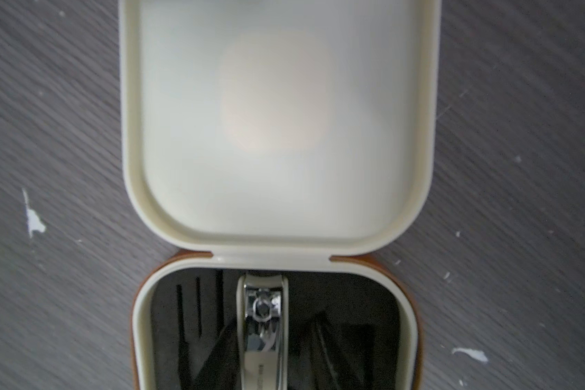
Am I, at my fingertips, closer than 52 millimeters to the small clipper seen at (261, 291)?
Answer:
yes
